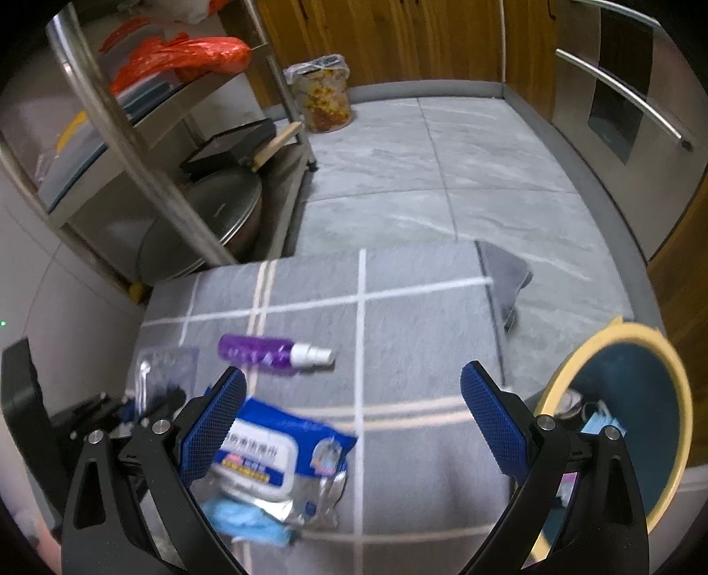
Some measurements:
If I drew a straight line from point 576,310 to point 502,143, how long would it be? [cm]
64.6 centimetres
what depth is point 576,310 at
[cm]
43.4 centimetres
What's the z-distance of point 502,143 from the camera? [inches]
29.5 inches
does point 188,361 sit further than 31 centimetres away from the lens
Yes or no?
no
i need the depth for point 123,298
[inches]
19.7 inches
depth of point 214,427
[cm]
7.7 centimetres
